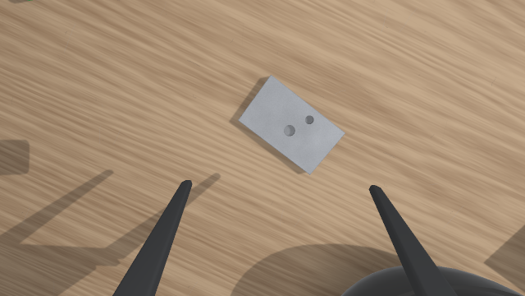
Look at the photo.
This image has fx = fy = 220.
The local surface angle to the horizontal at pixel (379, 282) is 68 deg.
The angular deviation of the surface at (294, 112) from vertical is 90 deg.
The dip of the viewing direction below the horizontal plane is 78 deg.
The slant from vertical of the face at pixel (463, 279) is 13 deg.
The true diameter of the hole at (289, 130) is 0.01 meters.
